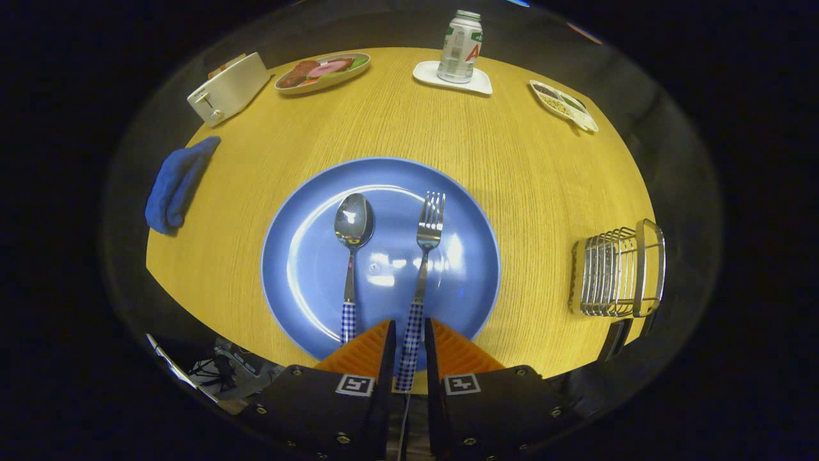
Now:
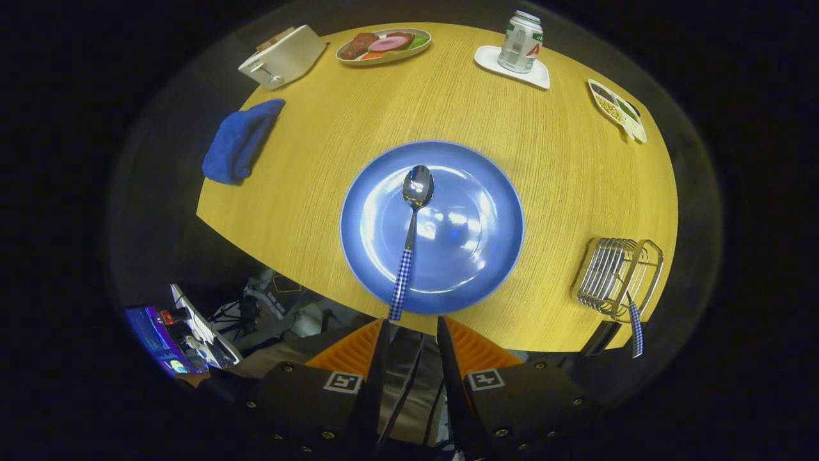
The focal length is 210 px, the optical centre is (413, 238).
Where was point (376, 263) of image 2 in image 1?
[314, 321]
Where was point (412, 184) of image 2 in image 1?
[345, 218]
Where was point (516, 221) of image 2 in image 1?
[485, 244]
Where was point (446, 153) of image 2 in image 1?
[387, 171]
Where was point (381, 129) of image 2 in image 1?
[310, 157]
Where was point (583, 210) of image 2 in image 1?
[558, 214]
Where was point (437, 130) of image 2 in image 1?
[374, 151]
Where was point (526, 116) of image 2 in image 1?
[471, 125]
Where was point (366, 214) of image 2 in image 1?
[296, 259]
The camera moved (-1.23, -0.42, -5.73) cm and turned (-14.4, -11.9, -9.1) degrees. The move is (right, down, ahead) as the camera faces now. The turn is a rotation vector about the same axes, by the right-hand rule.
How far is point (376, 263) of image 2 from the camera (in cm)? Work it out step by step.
Match in image 1: (314, 321)
Lens distortion: too large to triangulate
Depth by eye ≈ 24.2 cm
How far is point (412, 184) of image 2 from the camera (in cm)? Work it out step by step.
Match in image 1: (345, 218)
Lens distortion: too large to triangulate
Depth by eye ≈ 22.6 cm
